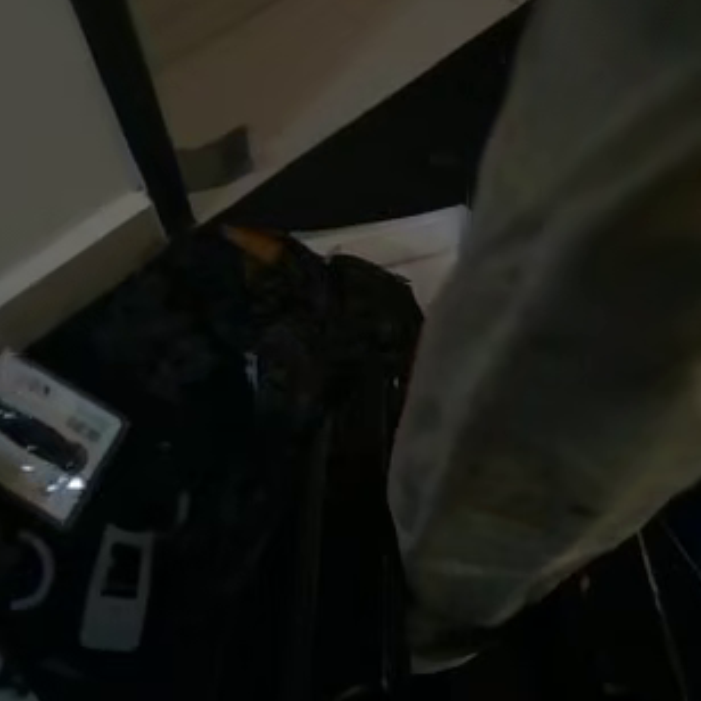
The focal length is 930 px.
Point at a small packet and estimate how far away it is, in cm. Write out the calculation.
Position in the image: (35, 433)
Edges: (2, 488), (66, 385)
Apparent size = sqrt((66 - 2)^2 + (488 - 385)^2) = 121 px
Actual size: about 9.0 cm
Depth = focal length * actual size / apparent size = 930 * 9.0 / 121 = 69.2 cm
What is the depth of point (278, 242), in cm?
70.2
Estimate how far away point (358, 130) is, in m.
0.86
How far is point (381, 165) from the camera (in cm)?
84.9
